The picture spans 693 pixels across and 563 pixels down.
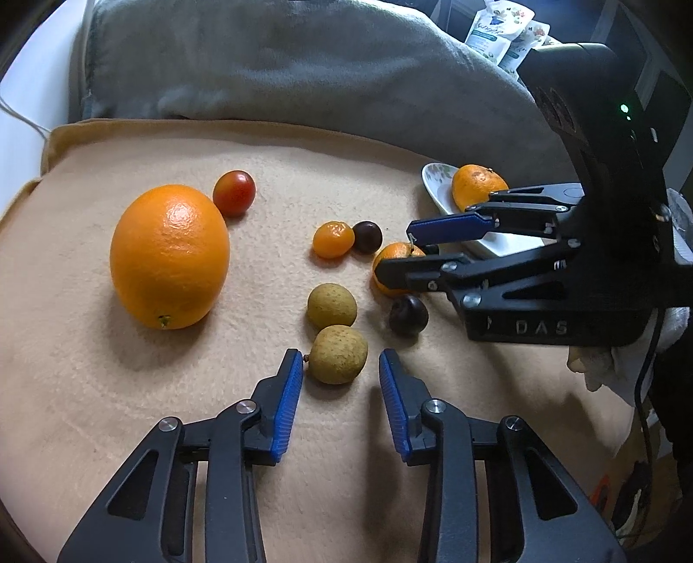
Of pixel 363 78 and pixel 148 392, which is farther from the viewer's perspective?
pixel 363 78

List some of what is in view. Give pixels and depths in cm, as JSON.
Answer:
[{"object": "kumquat", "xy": [333, 239], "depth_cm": 16.4}, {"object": "grey cushion", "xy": [282, 65], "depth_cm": 18.6}, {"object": "blanket", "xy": [129, 389], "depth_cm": 8.7}, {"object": "tan longan", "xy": [339, 364], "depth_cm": 11.1}, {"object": "cherry tomato", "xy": [234, 192], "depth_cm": 15.9}]

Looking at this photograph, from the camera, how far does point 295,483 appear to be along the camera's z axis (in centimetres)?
8.9

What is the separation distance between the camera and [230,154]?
0.697ft

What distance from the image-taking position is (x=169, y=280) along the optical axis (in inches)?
3.45

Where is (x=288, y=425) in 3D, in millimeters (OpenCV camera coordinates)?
(-19, 48, 83)

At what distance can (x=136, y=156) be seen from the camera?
177 mm

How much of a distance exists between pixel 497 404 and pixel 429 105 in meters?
0.302

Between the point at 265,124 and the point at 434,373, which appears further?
the point at 265,124

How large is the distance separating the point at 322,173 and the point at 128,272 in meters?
0.198

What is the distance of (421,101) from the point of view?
0.235 metres

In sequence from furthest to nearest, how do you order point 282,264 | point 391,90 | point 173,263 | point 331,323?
point 391,90 → point 282,264 → point 331,323 → point 173,263

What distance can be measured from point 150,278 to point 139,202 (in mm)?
40

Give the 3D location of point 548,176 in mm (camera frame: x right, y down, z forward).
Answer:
(376, -202, 341)

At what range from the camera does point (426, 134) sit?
277 millimetres

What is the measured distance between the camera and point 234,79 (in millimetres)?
185

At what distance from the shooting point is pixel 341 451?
4.09 inches

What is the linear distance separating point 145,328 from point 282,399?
0.280 feet
